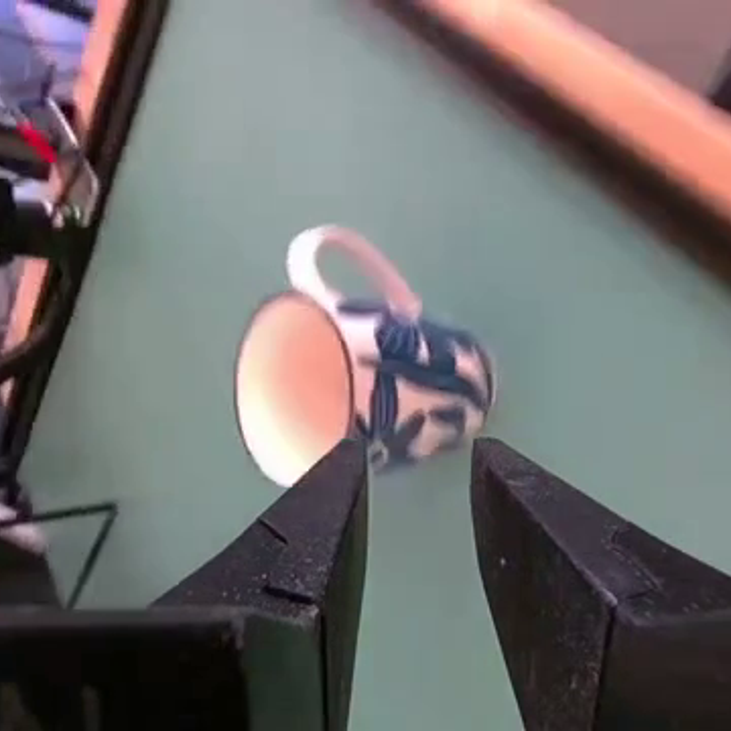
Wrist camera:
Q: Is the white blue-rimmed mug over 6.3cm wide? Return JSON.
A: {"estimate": true}
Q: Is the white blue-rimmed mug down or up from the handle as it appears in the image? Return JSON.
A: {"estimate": "down"}
